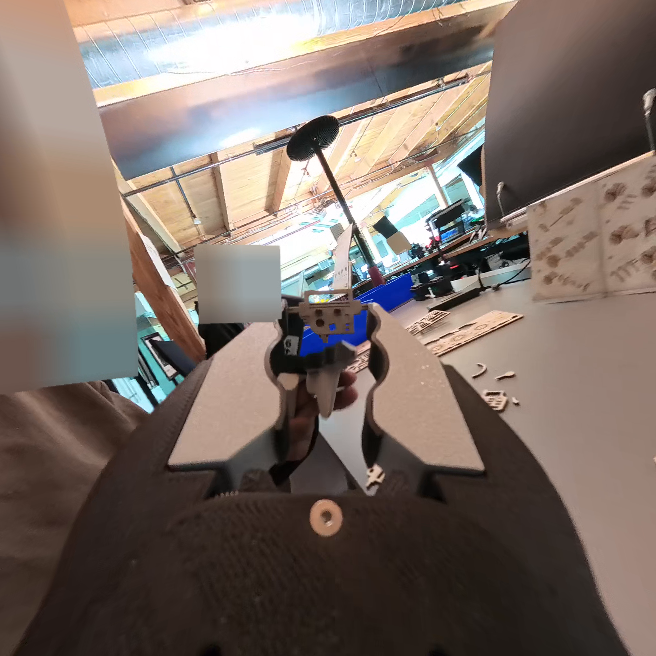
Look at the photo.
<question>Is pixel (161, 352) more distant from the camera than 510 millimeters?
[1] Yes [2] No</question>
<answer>[1]</answer>
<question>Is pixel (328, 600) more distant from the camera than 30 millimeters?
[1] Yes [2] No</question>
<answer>[1]</answer>
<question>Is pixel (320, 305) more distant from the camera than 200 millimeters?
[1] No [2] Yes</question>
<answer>[1]</answer>
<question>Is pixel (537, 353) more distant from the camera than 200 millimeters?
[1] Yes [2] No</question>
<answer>[1]</answer>
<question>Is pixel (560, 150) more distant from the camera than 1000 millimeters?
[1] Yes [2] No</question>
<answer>[2]</answer>
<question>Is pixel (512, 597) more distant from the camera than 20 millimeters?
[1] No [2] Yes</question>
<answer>[2]</answer>
